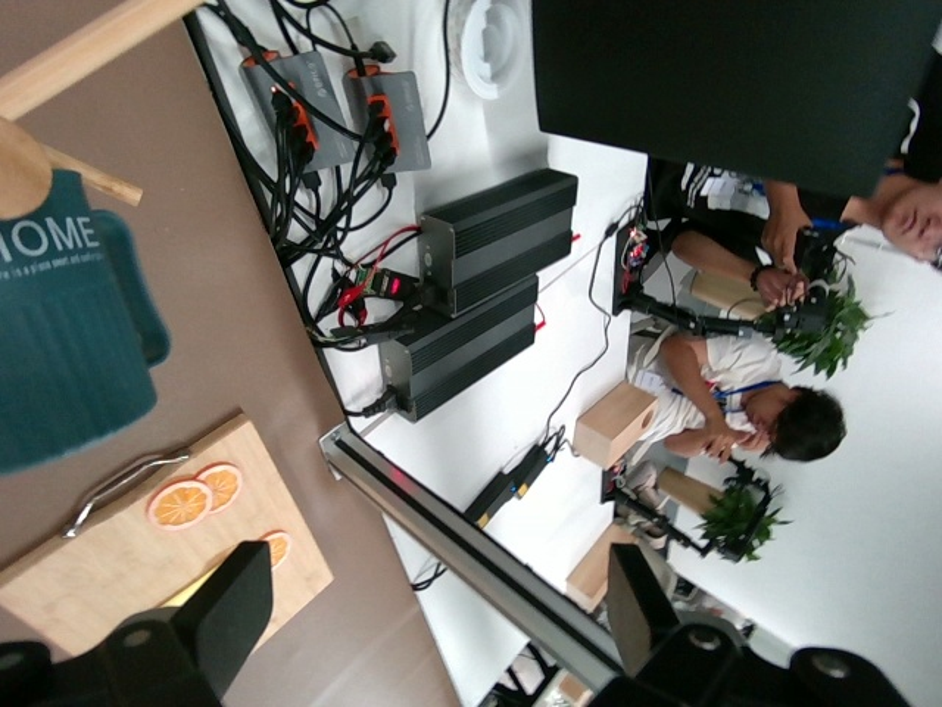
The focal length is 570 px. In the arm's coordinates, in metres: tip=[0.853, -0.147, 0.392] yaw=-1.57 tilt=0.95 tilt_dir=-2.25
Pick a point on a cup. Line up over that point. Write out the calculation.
Cup: at (83, 335)
Spot straight below the gripper: (163, 345)
Gap right in the image ≈ -0.032 m
Gap up in the image ≈ 0.037 m
Image right, in the arm's axes = (cos(yaw), sin(yaw)) = (cos(-1.57), sin(-1.57)) = (0.001, -1.000)
Image up, in the arm's axes = (-sin(yaw), cos(yaw)) = (1.000, 0.001)
Move = gap right · image right + gap up · image up = -0.032 · (0.001, -1.000) + 0.037 · (1.000, 0.001) = (0.037, 0.032) m
Target = tip + move = (0.853, -0.147) + (0.037, 0.032) = (0.890, -0.115) m
Length of the move = √(0.037² + 0.032²) = 0.049 m
Already lined up (within 0.02 m)? 0.049 ≥ 0.02, so no
